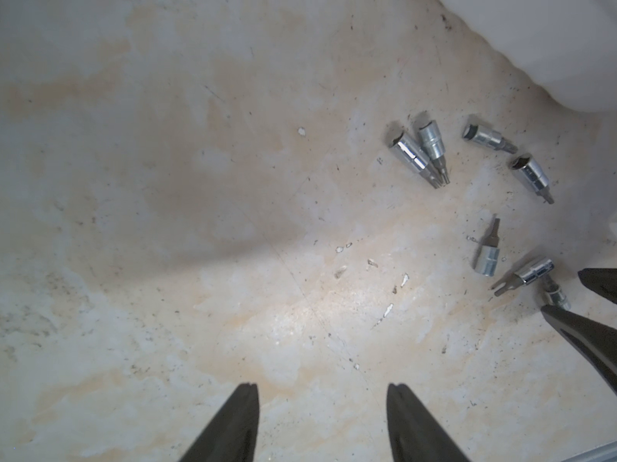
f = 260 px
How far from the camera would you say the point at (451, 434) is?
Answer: 0.199m
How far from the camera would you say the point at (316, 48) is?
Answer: 0.129m
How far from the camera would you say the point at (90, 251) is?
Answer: 0.135m
